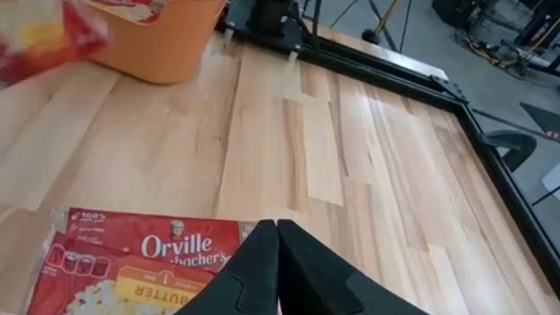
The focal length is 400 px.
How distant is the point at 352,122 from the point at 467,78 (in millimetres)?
3269

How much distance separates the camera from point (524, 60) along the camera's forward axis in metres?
3.930

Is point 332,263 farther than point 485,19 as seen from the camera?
No

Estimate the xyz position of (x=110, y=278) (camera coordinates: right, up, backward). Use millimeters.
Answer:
(-110, -79, -246)

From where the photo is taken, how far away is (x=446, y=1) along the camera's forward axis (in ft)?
14.686

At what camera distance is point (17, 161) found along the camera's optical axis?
0.310m

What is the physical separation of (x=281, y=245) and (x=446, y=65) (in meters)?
3.725

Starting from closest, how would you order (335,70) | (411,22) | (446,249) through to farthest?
(446,249) < (335,70) < (411,22)

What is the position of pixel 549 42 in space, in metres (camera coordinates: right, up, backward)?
(2.516, 1.079, -3.981)

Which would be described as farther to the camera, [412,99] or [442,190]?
[412,99]

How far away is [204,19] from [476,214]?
402 millimetres

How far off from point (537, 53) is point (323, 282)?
473.4 cm

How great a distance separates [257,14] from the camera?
2.017 feet

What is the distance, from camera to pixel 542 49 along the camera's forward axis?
13.124ft

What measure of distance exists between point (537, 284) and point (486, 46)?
13.803ft

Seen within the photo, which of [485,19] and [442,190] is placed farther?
[485,19]

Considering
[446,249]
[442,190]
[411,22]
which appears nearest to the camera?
[446,249]

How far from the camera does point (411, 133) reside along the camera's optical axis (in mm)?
607

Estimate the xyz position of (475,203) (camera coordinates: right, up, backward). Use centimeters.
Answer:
(24.9, -6.0, -53.2)

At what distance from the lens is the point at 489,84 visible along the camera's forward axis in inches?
138.31

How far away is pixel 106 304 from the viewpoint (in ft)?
0.774

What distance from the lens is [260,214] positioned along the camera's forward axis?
0.375m
